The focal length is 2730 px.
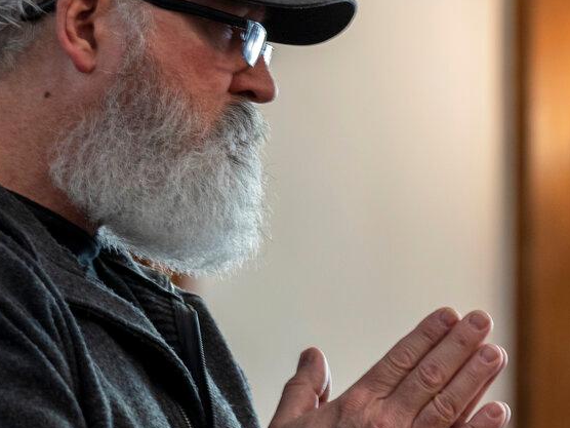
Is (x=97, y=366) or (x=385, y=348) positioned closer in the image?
(x=97, y=366)

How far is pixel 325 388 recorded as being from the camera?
279cm

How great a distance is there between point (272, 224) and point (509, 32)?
1045mm

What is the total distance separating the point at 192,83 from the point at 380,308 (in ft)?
8.77

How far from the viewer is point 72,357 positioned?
236cm

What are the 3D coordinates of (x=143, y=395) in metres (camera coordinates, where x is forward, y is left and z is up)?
(2.52, 0.13, -0.17)

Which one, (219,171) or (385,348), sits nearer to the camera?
(219,171)

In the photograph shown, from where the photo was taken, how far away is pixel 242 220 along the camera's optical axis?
3.12m

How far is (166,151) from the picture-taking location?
296cm

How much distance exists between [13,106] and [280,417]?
463 mm

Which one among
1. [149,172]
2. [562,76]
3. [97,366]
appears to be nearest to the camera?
[97,366]

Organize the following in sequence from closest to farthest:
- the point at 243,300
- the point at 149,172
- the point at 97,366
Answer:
1. the point at 97,366
2. the point at 149,172
3. the point at 243,300

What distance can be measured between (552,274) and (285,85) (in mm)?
1027

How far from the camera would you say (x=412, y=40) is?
581cm

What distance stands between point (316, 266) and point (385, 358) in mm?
2905

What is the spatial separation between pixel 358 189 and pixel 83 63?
2736mm

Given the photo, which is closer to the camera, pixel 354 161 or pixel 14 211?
pixel 14 211

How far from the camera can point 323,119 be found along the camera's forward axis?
216 inches

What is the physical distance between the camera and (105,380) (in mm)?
2443

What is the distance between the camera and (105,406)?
7.68 feet

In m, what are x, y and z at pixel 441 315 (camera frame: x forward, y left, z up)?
(2.61, -0.15, -0.10)

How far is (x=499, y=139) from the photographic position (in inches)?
240

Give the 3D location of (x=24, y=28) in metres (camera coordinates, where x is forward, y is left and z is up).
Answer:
(2.91, 0.28, 0.20)
